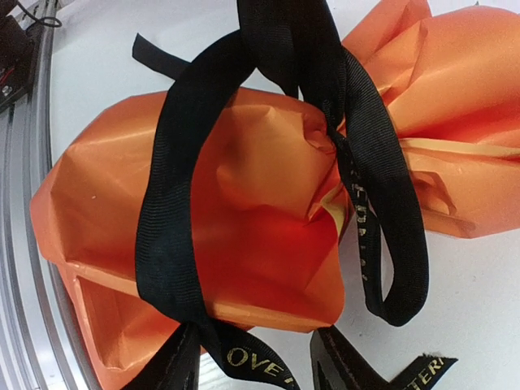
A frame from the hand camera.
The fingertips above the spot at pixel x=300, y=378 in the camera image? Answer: yes
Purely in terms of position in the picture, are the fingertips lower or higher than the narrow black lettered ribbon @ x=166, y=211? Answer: lower
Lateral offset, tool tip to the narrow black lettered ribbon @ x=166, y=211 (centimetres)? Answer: left 3
